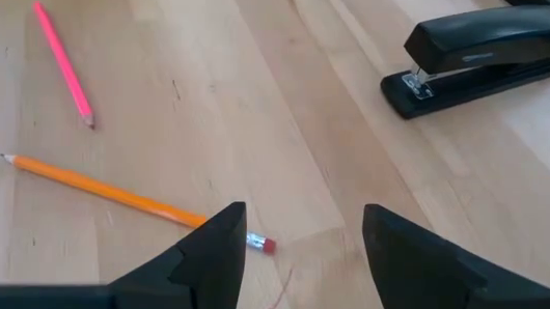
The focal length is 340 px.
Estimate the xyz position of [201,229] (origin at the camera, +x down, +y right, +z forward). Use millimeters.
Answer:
(19, -19, 85)

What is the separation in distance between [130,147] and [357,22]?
0.22 metres

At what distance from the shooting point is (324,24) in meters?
0.30

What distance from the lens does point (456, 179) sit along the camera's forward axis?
210 mm

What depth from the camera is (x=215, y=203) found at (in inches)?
7.86

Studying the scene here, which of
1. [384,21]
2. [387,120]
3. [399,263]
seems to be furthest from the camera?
[384,21]

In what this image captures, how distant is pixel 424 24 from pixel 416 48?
0.01 m

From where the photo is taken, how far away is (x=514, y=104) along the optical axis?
0.25 metres

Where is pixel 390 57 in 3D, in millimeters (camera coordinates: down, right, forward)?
(-78, 94, 274)

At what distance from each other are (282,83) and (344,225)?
0.12m

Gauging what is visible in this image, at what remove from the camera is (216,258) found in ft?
0.24

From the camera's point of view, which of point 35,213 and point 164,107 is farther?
point 164,107

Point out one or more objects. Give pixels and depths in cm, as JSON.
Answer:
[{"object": "black stapler", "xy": [490, 47], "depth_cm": 20.8}, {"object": "orange pencil", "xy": [117, 192], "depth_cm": 20.0}]

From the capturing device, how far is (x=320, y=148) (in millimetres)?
223

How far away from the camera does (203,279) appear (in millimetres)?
65

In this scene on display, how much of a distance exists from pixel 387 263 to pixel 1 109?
0.28 meters

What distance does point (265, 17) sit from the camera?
0.30m

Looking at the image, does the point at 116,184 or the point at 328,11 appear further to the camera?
the point at 328,11
